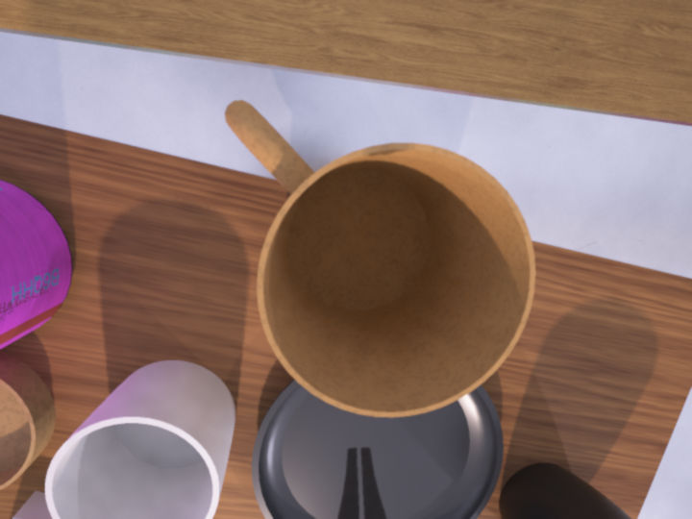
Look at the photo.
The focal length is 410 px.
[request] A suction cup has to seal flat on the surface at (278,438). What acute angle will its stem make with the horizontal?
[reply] 69 deg
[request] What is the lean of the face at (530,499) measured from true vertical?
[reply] 10 deg
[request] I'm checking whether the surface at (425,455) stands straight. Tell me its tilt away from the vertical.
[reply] 90 deg
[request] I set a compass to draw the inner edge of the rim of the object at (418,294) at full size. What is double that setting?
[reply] 77 mm
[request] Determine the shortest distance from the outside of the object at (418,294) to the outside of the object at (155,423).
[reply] 57 mm
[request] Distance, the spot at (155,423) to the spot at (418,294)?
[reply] 122 mm
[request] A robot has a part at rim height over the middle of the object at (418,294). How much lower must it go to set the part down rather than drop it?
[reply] 85 mm
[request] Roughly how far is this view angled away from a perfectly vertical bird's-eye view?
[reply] 13 deg
